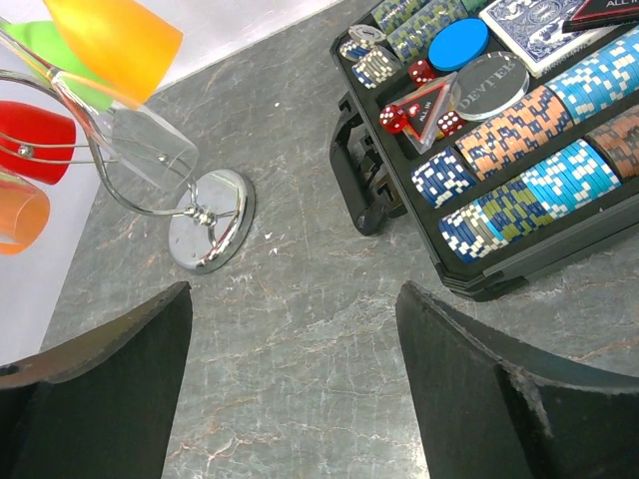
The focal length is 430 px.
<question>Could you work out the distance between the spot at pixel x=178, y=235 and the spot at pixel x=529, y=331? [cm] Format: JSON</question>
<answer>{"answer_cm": 43.5}</answer>
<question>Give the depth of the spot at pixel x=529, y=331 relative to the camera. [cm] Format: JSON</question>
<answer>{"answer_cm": 31.0}</answer>
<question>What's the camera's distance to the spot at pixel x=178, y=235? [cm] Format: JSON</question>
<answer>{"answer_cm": 57.3}</answer>
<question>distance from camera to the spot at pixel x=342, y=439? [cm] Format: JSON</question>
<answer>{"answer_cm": 35.6}</answer>
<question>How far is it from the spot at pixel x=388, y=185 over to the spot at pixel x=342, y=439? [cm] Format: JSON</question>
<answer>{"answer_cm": 21.5}</answer>
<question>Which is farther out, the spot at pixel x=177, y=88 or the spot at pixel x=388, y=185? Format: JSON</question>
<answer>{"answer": "spot at pixel x=177, y=88"}</answer>
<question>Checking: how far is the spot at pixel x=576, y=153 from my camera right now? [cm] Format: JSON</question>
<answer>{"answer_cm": 27.1}</answer>
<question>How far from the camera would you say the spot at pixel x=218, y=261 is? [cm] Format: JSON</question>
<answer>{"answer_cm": 52.5}</answer>
